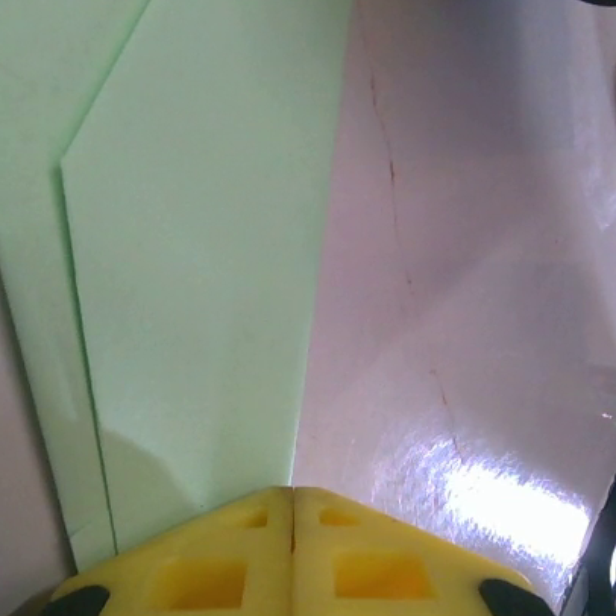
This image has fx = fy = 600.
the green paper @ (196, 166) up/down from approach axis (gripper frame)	up: 0.05 metres
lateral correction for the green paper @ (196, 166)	left
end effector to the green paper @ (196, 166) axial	0.01 metres
